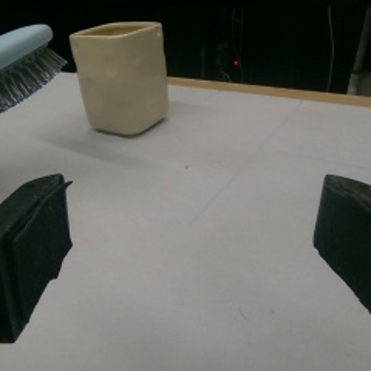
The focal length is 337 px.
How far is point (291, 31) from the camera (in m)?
1.555
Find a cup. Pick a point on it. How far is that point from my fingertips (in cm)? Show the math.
Where the fingertips would meet: pixel (191, 204), depth ≈ 11.2 cm
Cup: pixel (123, 73), depth ≈ 33.4 cm
Forward = object depth - fingertip depth = 33.4 - 11.2 = 22.2 cm
Right of the fingertips ≈ -5.0 cm
Down from the fingertips ≈ -11.8 cm
Total distance = sqrt(forward^2 + right^2 + down^2) = sqrt(22.2^2 + (-5.0)^2 + (-11.8)^2) = 25.6 cm
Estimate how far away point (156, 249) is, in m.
0.224
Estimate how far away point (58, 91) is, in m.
0.559
